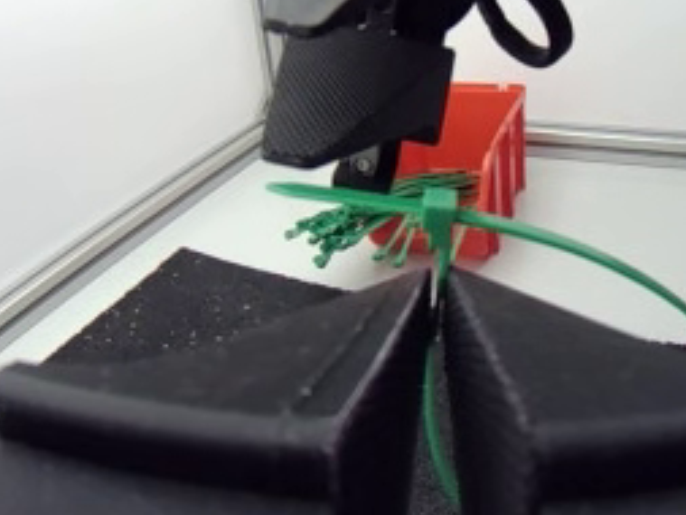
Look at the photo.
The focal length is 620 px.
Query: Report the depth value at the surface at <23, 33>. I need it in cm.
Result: 59.4
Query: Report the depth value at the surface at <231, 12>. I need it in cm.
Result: 87.9
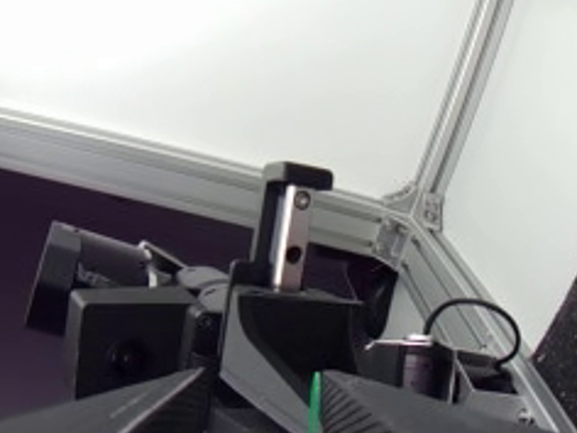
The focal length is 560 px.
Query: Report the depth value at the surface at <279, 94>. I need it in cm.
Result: 76.5
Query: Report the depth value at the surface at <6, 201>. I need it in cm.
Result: 254.3
